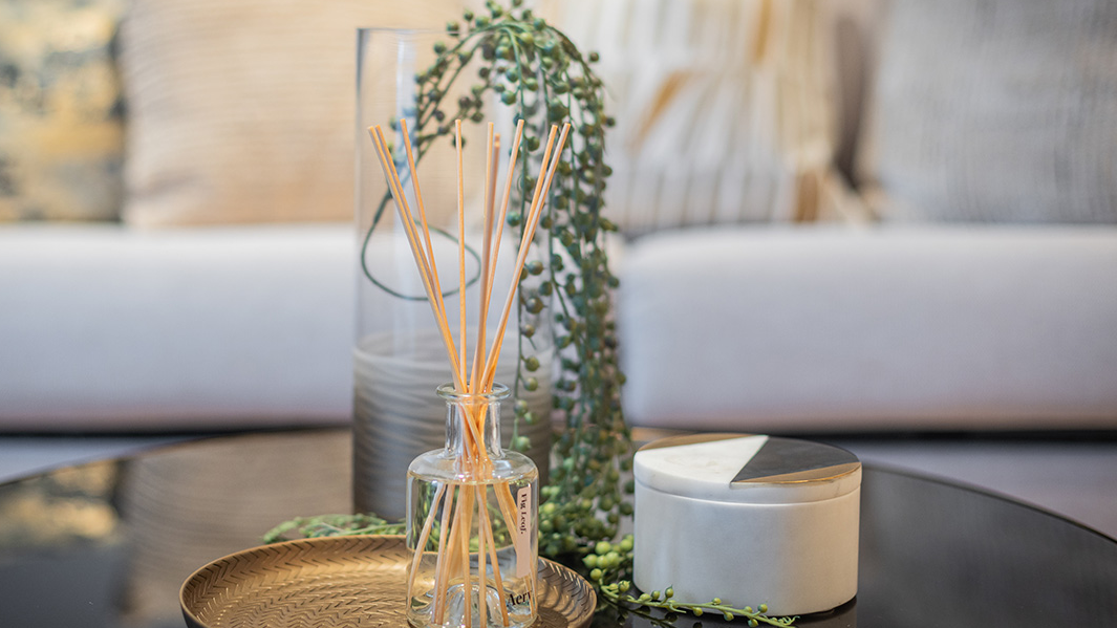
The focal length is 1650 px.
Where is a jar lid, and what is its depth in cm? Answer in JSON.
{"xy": [746, 470], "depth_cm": 82.2}
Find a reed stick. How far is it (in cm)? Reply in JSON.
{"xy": [475, 372], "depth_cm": 76.0}
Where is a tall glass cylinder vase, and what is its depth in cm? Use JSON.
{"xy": [399, 285], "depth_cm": 97.3}
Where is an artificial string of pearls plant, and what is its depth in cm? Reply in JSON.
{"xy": [552, 279], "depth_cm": 92.4}
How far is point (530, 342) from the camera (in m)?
0.948
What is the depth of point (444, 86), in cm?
99.1
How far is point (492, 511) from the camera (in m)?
0.770
